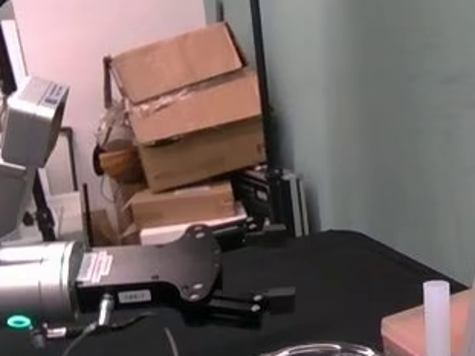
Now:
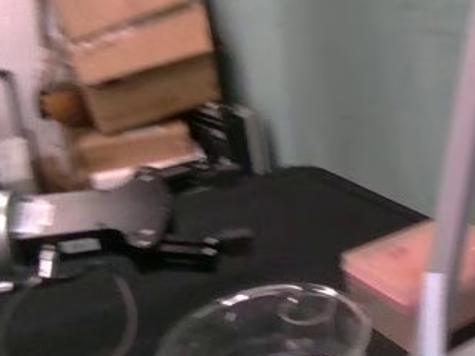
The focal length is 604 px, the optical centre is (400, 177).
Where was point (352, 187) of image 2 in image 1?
[390, 252]
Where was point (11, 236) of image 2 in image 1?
[72, 284]
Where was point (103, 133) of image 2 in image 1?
[152, 190]
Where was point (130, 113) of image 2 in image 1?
[180, 172]
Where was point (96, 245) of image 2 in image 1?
[149, 296]
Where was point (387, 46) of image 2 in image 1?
[429, 117]
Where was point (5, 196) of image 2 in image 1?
[67, 246]
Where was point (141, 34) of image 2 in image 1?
[196, 98]
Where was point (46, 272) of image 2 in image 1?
[102, 320]
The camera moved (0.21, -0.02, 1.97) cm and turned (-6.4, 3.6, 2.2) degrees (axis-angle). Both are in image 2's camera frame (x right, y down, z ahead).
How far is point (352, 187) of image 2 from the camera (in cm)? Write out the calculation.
Same point in image 1: (390, 252)
Lens distortion: small
Corrected for the turn = (390, 252) rotated by (6.4, -3.6, -2.2) degrees = (354, 185)
Shift in x = 354 - 352 = 2 px, too small to triangulate
Estimated depth ≈ 78.6 cm
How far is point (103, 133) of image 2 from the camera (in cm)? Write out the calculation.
Same point in image 1: (152, 190)
Lens distortion: small
Corrected for the turn = (152, 190) rotated by (6.4, -3.6, -2.2) degrees = (105, 132)
Shift in x = 105 - 103 = 2 px, too small to triangulate
Estimated depth ≈ 173.8 cm
